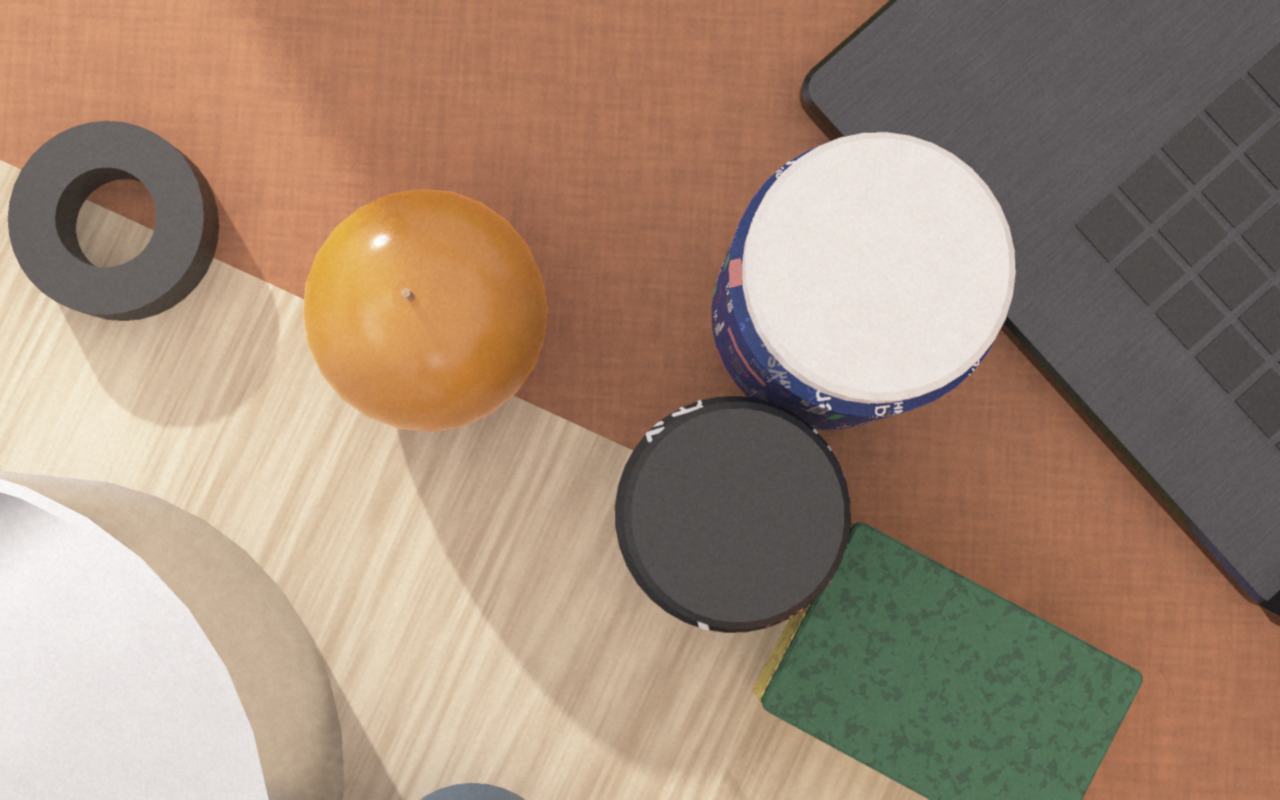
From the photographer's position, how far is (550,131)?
20.33 inches

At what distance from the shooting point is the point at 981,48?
507 mm

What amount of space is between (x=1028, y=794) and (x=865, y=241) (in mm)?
185

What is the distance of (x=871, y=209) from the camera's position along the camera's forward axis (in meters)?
0.397

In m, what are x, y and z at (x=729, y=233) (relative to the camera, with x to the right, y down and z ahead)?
(0.030, -0.055, 0.515)

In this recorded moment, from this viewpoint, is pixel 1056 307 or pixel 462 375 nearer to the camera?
pixel 462 375

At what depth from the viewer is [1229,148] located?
50.5 centimetres

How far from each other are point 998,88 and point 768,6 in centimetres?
8.1

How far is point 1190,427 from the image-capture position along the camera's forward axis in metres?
0.500

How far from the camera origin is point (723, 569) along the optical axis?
1.342ft

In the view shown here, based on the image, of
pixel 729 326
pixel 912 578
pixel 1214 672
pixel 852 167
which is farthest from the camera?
pixel 1214 672

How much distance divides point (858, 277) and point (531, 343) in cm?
11.3

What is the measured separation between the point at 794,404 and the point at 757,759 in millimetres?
132

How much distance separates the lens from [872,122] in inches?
19.88

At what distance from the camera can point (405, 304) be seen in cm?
44.3

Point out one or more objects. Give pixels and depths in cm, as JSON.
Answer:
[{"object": "jar", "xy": [732, 514], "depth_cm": 41.0}]

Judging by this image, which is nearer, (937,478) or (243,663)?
(243,663)

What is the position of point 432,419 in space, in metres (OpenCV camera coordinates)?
(-0.061, 0.006, 0.462)
